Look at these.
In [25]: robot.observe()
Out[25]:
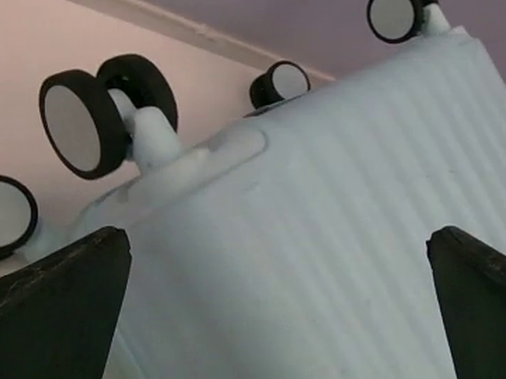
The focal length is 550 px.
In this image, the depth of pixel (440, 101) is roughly 394 mm.
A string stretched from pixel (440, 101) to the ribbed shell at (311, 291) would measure 206 mm.
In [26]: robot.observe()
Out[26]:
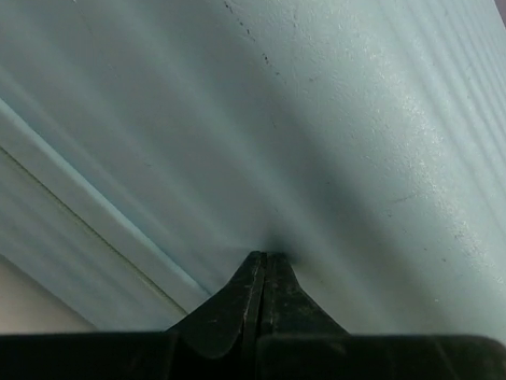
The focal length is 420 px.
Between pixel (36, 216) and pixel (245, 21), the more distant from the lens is pixel (36, 216).
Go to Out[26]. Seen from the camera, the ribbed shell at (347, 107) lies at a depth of 114 mm.
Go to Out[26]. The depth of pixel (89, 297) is 184 mm.
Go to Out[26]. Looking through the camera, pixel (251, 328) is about 80 mm away.
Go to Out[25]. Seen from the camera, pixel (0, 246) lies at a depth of 377 mm.
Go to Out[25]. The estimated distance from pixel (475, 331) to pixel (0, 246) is 341 mm.
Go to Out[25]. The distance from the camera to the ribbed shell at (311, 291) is 263 mm.
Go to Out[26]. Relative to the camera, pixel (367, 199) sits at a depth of 122 mm.
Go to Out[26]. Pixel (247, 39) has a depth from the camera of 107 mm.
